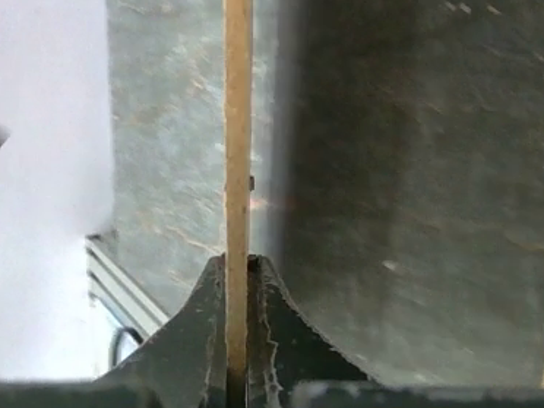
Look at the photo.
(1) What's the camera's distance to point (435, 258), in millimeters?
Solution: 303
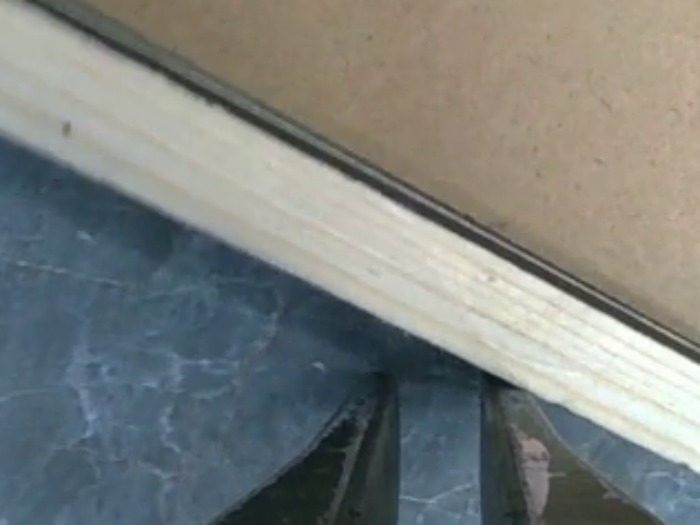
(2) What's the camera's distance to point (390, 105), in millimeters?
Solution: 134
